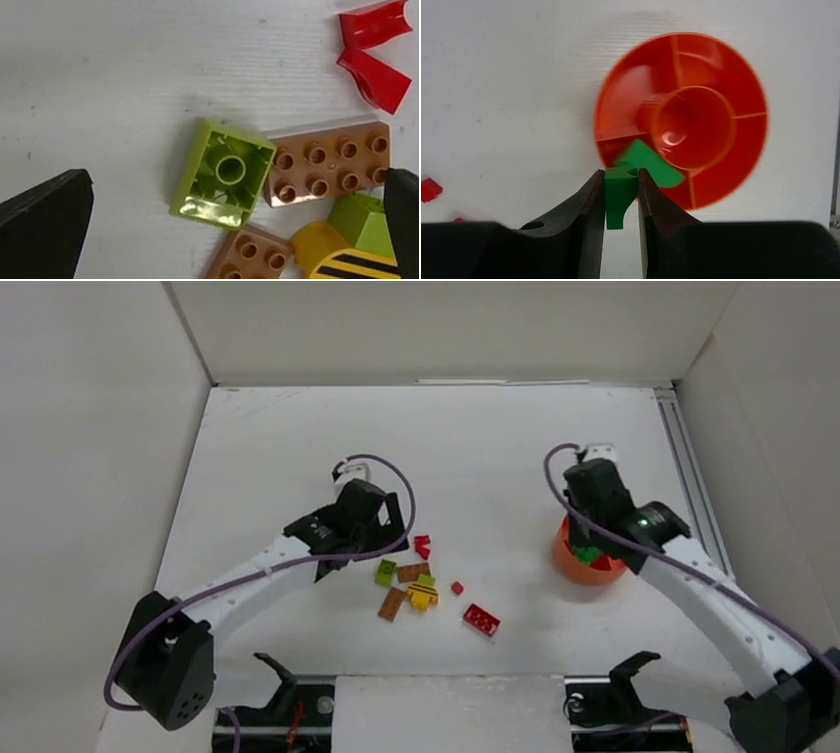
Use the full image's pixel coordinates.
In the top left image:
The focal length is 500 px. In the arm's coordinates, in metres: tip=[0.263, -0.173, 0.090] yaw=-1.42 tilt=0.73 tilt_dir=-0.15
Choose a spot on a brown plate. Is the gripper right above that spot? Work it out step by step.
Brown plate: at (328, 162)
Where the gripper would land: (201, 138)
Offset right in the picture ≈ 0.062 m
Offset up in the picture ≈ -0.018 m
Picture right, in the arm's axes = (cos(yaw), sin(yaw)) = (cos(-1.42), sin(-1.42)) = (0.150, -0.989)
Picture up, in the arm's axes = (-sin(yaw), cos(yaw)) = (0.989, 0.150)
Move = offset right × picture right + offset up × picture up = 0.062 × (0.150, -0.989) + (-0.018) × (0.989, 0.150) = (-0.009, -0.064) m
New position = tip + move = (0.263, -0.173) + (-0.009, -0.064) = (0.254, -0.237) m
Length of the move = √((-0.009)² + (-0.064)²) = 0.065 m
Lined up (within 0.02 m)? 0.065 ≥ 0.02, so no
